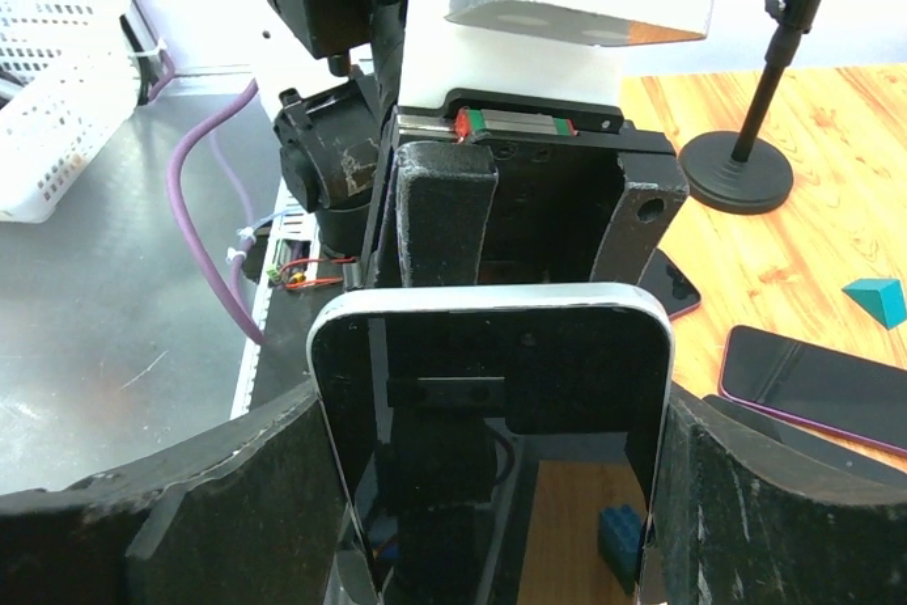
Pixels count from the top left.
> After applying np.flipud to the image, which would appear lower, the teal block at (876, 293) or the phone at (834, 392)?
the teal block
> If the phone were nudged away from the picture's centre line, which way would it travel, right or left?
right
